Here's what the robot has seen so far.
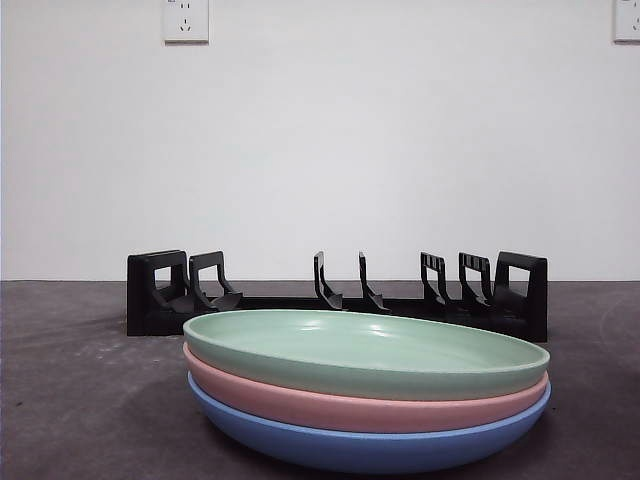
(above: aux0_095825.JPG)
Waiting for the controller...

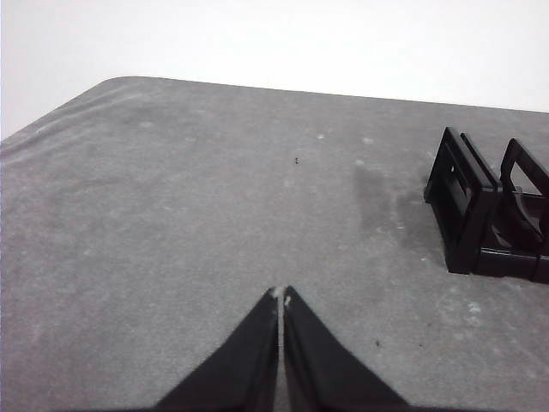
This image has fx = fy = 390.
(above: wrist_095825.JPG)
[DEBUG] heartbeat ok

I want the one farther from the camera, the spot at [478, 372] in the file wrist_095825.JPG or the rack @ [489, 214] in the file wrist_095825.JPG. The farther one is the rack @ [489, 214] in the file wrist_095825.JPG.
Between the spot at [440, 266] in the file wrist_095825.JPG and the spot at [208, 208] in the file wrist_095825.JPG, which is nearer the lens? The spot at [440, 266] in the file wrist_095825.JPG is in front.
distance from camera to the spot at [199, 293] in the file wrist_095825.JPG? Maybe 28.2 centimeters.
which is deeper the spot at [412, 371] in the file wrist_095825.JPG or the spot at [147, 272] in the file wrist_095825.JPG The spot at [147, 272] in the file wrist_095825.JPG is the farther one.
